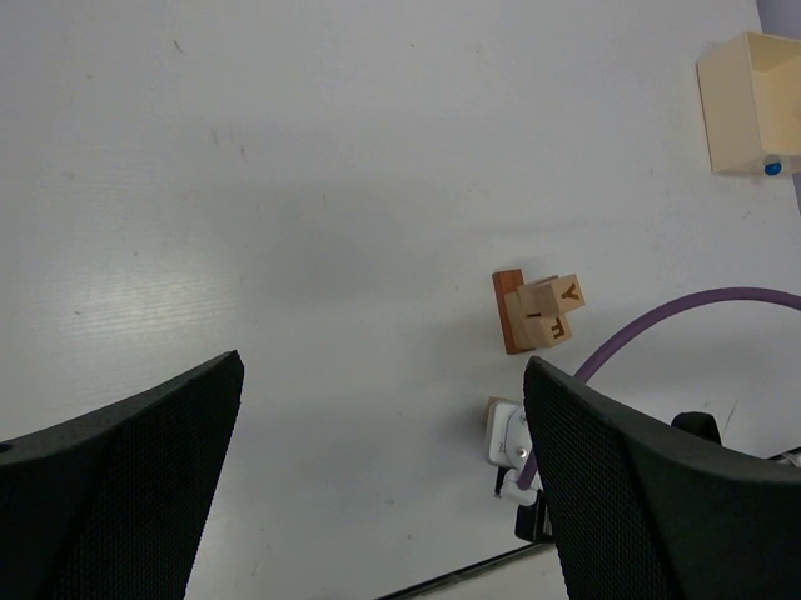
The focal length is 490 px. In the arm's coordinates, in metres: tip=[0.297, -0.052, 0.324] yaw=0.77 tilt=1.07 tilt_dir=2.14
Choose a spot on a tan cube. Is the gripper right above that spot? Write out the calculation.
Tan cube: at (557, 296)
Where the gripper would land: (275, 371)
Error right in the image: about 0.232 m
Error up in the image: about 0.069 m
Image right, in the arm's axes = (cos(yaw), sin(yaw)) = (cos(0.77), sin(0.77)) = (0.718, 0.696)
Image up, in the arm's axes = (-sin(yaw), cos(yaw)) = (-0.696, 0.718)
Move = error right * image right + error up * image up = 0.232 * (0.718, 0.696) + 0.069 * (-0.696, 0.718) = (0.119, 0.211) m
Goal = tip + move = (0.297, -0.052) + (0.119, 0.211) = (0.416, 0.159) m
Distance to move = sqrt(0.119^2 + 0.211^2) = 0.242 m
Lined up (within 0.02 m)? 0.242 >= 0.02, so no
